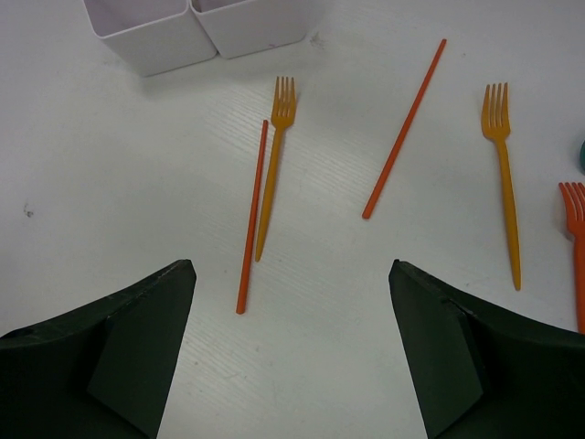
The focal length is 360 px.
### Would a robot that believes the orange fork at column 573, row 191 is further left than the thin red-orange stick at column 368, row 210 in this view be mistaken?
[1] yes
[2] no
[1] yes

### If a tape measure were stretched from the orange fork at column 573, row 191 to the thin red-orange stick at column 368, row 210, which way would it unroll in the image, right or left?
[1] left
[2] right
[1] left

